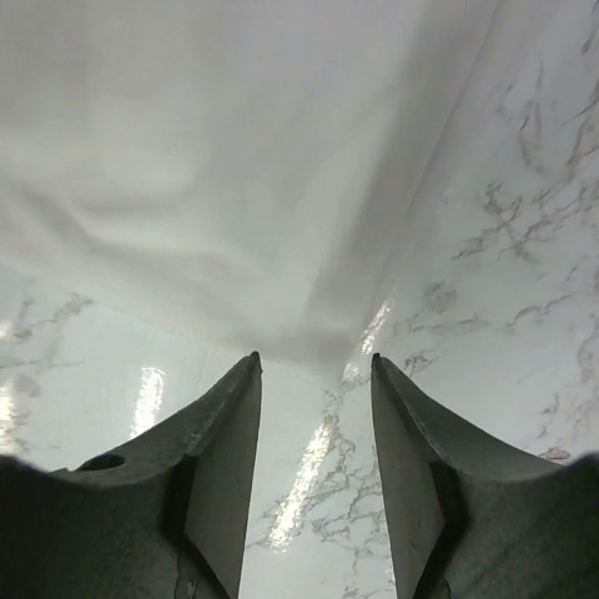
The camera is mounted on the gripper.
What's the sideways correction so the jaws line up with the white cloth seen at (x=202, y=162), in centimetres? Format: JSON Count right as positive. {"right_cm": -4.0}
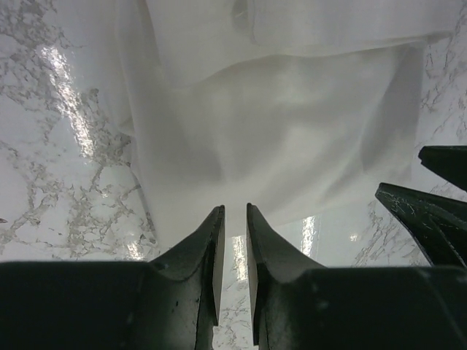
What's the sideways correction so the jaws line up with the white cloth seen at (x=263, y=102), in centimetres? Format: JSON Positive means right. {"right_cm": 1.7}
